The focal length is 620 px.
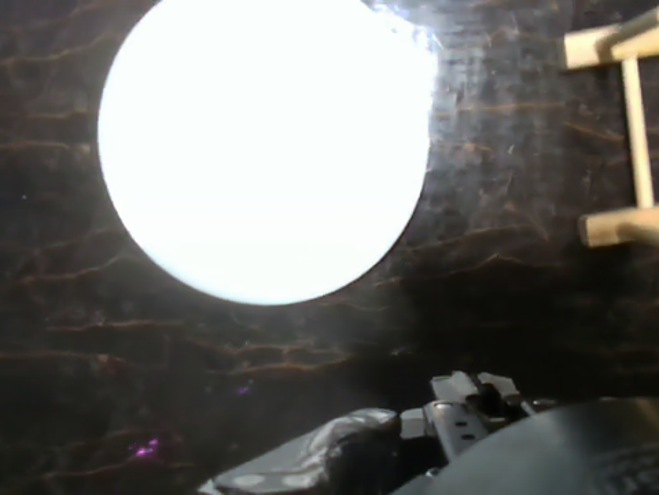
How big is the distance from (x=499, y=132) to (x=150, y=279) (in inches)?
10.14

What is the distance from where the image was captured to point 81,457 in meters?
0.469

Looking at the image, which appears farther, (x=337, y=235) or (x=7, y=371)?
(x=7, y=371)

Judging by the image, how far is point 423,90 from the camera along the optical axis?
15.90 inches

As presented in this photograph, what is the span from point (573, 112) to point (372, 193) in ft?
0.458

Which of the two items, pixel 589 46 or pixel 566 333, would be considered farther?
pixel 566 333

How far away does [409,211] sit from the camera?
1.249 feet

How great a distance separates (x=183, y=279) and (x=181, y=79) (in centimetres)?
12.8

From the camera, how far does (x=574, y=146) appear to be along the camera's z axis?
0.398 meters

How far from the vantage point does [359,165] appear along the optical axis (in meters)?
0.402

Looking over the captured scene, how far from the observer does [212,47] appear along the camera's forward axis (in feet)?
1.309

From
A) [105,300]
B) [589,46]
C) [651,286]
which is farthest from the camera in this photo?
[105,300]

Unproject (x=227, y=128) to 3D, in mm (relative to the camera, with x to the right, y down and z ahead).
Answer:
(-67, -78, 413)

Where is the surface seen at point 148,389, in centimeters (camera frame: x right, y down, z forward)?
(-12.9, 10.2, 45.5)

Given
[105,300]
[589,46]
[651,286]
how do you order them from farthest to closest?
[105,300] > [651,286] > [589,46]

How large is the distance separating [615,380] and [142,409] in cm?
33.4

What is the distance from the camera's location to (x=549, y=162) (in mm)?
401

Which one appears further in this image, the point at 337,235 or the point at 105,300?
the point at 105,300

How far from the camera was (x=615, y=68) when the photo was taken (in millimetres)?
388

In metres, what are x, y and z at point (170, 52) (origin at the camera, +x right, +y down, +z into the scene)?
(-0.098, -0.121, 0.396)

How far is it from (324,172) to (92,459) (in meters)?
0.273

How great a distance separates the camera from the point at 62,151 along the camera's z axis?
43.4 centimetres

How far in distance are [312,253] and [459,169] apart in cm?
11.2
